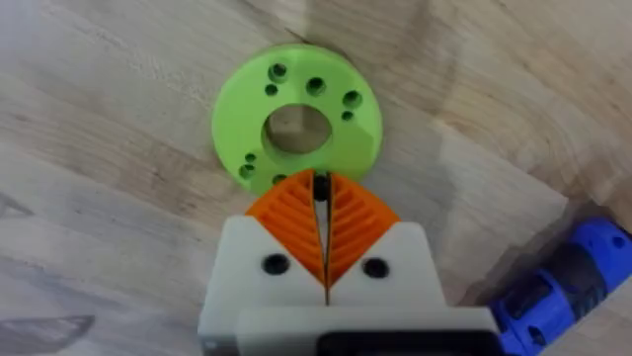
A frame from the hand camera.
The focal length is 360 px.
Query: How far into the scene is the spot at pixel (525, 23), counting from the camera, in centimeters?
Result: 18.2
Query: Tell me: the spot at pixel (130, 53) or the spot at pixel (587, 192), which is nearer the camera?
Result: spot at pixel (130, 53)
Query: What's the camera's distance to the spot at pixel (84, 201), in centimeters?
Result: 22.7
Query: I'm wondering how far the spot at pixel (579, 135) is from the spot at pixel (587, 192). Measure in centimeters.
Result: 4.6
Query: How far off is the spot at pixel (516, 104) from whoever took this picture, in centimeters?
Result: 20.4
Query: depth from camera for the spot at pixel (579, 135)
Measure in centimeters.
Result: 21.5
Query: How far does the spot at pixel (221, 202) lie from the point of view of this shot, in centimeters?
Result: 23.1
